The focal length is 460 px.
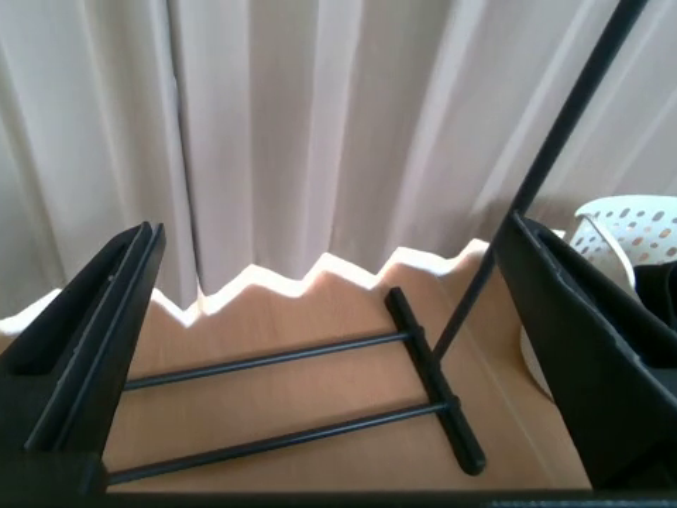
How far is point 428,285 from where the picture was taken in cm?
116.2

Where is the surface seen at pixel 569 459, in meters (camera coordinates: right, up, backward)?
(0.429, -0.385, -0.897)

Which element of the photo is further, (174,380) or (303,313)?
(303,313)

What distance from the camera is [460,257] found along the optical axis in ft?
4.05

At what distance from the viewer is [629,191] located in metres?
1.26

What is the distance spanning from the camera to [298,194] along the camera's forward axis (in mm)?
882

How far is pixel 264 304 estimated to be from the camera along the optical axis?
1.05 m

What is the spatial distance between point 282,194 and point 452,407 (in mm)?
524

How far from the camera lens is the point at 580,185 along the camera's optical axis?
1.18m

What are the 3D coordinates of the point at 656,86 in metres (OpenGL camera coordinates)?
(0.645, 0.342, -0.994)

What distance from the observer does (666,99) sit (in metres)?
1.03

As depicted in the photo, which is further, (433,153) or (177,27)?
(433,153)

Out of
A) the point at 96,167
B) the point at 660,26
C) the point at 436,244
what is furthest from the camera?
the point at 436,244

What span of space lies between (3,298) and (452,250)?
39.96 inches

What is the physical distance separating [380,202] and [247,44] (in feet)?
1.43

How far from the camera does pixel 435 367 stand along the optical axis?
0.95 m

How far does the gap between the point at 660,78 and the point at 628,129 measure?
4.72 inches

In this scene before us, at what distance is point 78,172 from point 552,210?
3.578ft

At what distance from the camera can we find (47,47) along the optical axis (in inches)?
22.33

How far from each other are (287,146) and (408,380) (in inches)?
20.91

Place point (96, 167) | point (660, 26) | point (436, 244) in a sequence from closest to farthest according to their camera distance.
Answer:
point (96, 167), point (660, 26), point (436, 244)

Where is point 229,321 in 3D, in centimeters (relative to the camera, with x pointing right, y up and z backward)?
(-24.6, -14.9, -100.6)

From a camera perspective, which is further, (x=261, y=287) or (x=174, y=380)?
(x=261, y=287)
